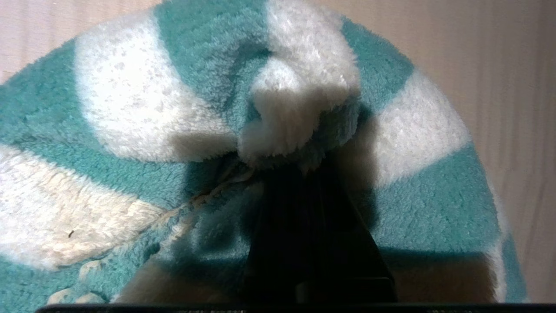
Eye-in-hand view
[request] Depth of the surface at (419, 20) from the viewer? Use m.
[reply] It's 0.132 meters away.
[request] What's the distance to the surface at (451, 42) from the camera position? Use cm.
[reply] Estimated at 13.4 centimeters.
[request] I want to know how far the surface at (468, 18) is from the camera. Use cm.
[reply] About 13.4 centimeters from the camera.
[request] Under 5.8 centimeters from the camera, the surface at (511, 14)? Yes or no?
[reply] no
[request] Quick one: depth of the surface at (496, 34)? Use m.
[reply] That's 0.136 meters.
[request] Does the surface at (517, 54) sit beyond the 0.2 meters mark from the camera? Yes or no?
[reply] no
